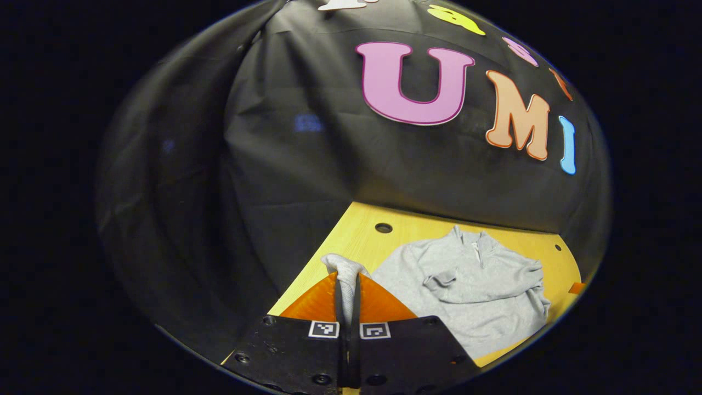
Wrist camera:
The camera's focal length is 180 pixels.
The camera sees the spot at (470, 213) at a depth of 50 centimeters.
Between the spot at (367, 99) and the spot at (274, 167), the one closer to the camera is the spot at (367, 99).
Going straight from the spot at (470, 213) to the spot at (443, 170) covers 21 centimeters.
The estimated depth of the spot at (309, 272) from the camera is 34 centimeters.
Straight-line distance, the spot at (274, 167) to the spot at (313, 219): 25 centimeters.
